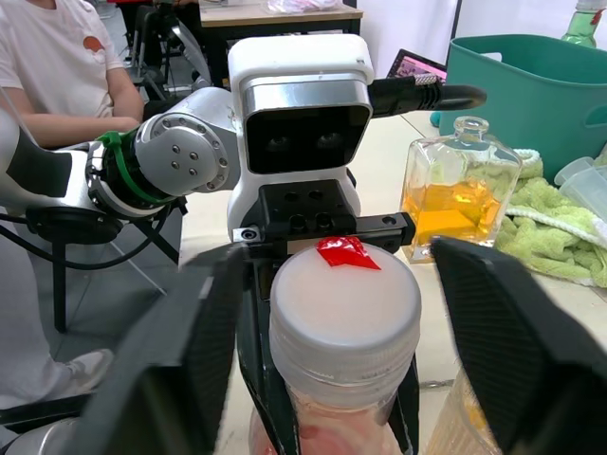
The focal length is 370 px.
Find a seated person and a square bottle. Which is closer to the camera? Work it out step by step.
Seated person: pixel (57, 57), depth ≈ 93.7 cm
Square bottle: pixel (460, 185), depth ≈ 34.4 cm
Compare the depths: 34.4 < 93.7
Answer: square bottle
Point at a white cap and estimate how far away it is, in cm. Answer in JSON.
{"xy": [345, 289], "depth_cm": 9.7}
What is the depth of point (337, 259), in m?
0.105
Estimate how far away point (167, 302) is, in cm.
7.0
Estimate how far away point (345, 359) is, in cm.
8.5
